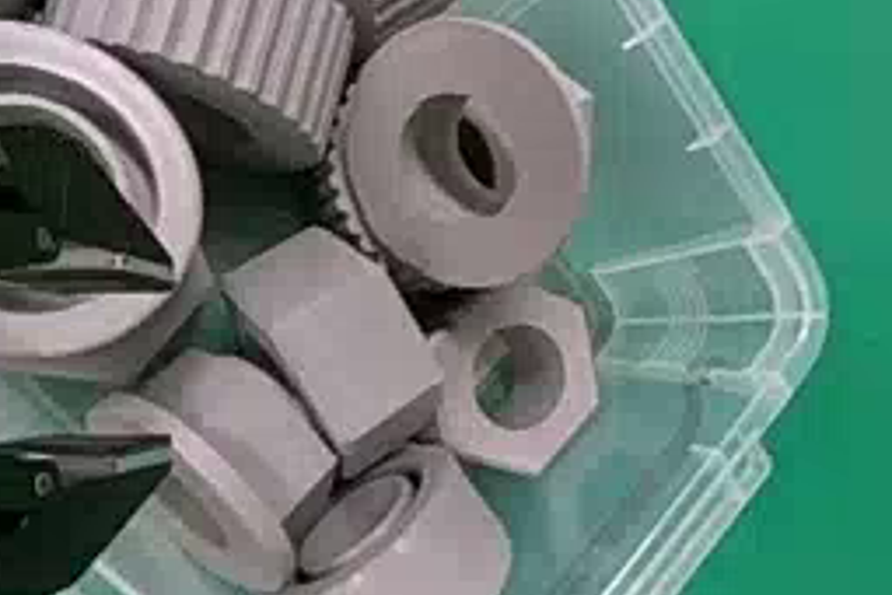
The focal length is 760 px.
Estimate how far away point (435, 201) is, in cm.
30.8
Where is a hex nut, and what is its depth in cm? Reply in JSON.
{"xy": [323, 309], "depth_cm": 27.7}
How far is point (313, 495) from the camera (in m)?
0.295
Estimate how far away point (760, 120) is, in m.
0.495
